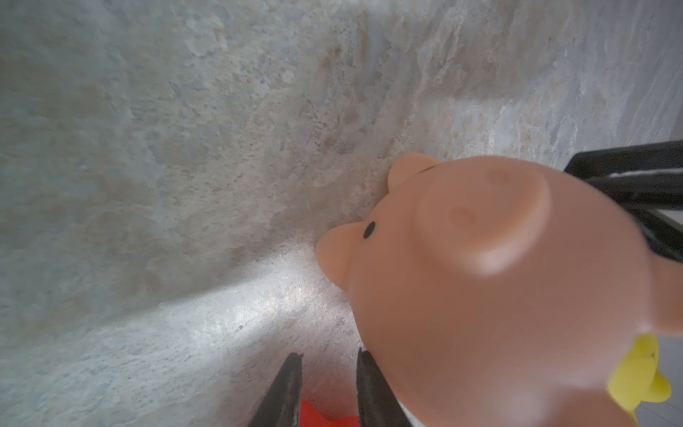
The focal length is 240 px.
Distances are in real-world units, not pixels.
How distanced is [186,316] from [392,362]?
0.086 meters

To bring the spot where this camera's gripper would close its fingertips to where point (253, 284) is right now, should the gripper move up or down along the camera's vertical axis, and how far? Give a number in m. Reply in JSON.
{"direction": "up", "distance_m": 0.024}

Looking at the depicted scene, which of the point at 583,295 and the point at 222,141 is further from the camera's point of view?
the point at 222,141

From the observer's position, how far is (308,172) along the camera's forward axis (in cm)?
11.3

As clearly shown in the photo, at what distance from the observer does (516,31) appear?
6.17 inches

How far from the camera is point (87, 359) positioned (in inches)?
3.54

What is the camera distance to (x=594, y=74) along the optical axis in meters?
0.222

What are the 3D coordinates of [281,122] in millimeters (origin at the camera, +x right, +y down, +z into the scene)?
(-21, -41, 101)

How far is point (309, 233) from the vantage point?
0.397 feet

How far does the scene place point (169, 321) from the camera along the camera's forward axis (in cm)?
10.0

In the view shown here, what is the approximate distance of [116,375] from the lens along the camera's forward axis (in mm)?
96

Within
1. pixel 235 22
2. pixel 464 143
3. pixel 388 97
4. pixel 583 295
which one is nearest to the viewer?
pixel 583 295

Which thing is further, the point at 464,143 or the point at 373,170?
the point at 464,143

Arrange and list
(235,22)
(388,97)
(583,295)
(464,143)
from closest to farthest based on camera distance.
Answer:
(583,295) < (235,22) < (388,97) < (464,143)

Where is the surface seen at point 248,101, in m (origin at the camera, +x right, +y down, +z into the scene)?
(-0.032, -0.045, 0.094)

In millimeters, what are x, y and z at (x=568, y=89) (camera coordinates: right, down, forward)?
(207, -110, 207)

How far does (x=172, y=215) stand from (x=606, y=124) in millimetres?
418

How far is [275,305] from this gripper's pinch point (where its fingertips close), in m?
0.041

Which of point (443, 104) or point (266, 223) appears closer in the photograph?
point (266, 223)

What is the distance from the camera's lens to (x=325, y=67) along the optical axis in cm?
10.4

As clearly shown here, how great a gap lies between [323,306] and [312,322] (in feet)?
0.035

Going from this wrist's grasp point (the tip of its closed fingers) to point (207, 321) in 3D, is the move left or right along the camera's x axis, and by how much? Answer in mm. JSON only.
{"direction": "left", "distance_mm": 56}

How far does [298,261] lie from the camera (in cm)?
12.2

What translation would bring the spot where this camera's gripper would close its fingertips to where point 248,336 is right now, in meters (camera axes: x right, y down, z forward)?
(-0.041, 0.002, 0.024)

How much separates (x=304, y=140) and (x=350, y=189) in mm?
35

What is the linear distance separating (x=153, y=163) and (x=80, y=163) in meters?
0.019

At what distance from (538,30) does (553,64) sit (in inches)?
1.37
